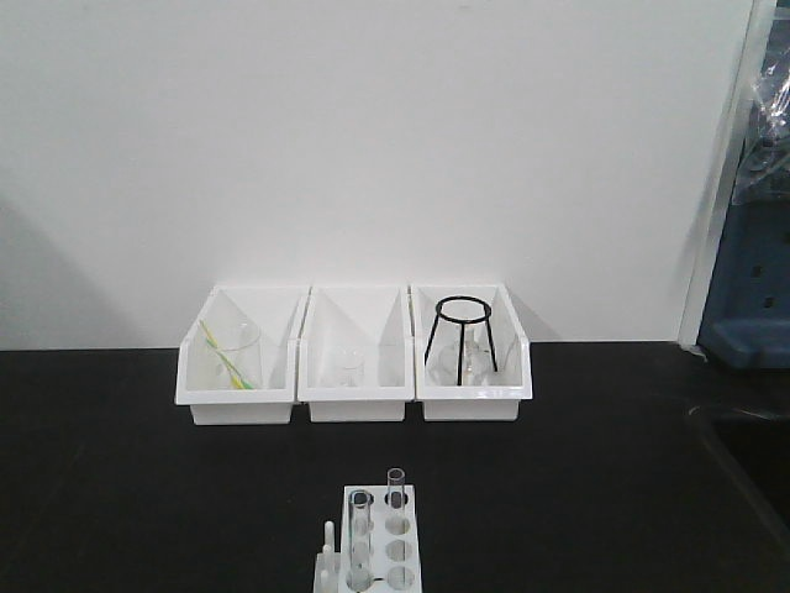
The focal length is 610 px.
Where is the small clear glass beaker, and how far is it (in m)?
(345, 377), 0.928 m
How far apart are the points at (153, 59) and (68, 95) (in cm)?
13.4
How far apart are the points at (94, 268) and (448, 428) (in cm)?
61.3
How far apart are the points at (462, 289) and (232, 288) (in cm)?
37.0
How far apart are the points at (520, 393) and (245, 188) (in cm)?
50.1
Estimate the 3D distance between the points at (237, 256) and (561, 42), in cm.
57.3
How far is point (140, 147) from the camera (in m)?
0.900
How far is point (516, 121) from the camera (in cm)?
89.1
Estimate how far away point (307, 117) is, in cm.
88.1
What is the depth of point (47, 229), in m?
0.939
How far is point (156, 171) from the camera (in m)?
0.913
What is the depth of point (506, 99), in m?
0.878
